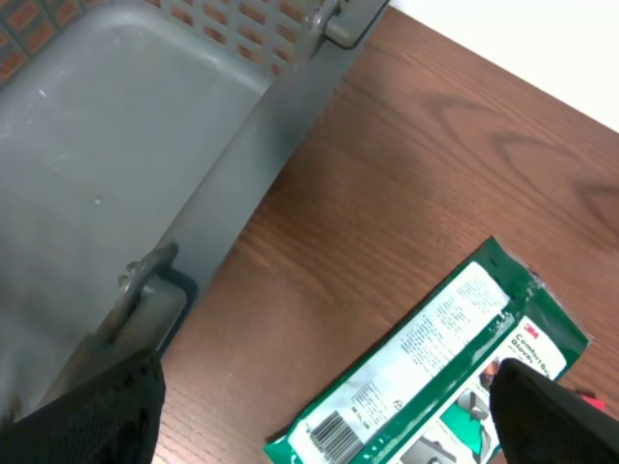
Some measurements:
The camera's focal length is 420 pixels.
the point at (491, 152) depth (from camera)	46.3 cm
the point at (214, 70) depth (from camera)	41.4 cm
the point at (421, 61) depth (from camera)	48.5 cm
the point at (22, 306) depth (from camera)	33.7 cm
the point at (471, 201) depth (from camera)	44.1 cm
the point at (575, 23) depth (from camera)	41.7 cm
